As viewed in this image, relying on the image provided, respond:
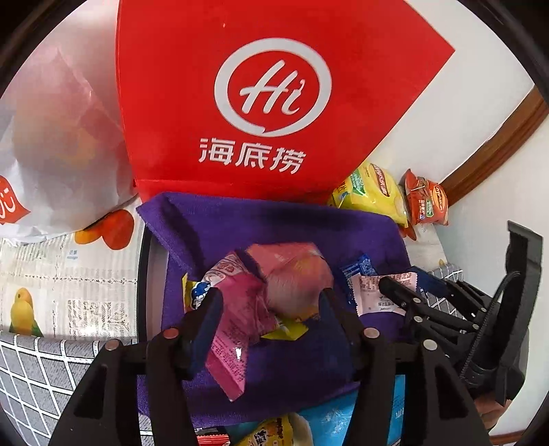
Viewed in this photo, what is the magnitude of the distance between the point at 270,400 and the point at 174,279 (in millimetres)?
142

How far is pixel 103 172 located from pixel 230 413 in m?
0.247

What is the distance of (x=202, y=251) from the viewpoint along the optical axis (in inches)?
8.20

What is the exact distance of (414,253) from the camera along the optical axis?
13.18 inches

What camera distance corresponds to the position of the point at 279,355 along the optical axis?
184mm

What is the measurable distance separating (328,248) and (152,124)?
0.766 feet

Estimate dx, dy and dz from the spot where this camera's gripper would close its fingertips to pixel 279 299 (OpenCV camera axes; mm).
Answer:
(6, 10, 21)

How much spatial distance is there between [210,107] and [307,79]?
0.072 m

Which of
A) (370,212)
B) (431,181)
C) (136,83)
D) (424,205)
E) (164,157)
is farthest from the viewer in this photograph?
(431,181)

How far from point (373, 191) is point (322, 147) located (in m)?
0.166

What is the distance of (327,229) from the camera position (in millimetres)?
266

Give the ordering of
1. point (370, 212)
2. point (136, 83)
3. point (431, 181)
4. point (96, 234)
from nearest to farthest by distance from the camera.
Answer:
point (136, 83) < point (96, 234) < point (370, 212) < point (431, 181)

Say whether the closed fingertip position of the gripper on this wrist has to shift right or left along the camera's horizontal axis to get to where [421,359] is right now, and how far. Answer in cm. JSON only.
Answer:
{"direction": "right", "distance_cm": 5.9}

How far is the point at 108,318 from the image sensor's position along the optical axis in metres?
0.149

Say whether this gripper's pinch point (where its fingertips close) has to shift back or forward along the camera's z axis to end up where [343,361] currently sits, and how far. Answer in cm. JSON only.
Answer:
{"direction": "back", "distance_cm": 6.0}

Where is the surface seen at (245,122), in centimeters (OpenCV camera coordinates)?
(-1.9, -8.9, 14.5)

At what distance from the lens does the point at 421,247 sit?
35.6 cm

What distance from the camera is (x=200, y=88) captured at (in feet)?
0.362

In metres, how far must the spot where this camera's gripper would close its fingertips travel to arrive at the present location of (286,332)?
0.051

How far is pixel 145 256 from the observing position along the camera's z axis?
0.551ft

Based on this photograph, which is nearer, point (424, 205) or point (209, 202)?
point (209, 202)

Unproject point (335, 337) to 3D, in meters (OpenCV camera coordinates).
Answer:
(0.029, 0.045, 0.085)

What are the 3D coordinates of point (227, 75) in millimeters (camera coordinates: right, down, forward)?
(-28, -106, 106)

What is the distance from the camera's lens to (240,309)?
0.136 m

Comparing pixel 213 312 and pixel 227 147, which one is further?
pixel 227 147

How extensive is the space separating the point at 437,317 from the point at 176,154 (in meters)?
0.250

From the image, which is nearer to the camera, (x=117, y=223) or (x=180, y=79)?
(x=180, y=79)
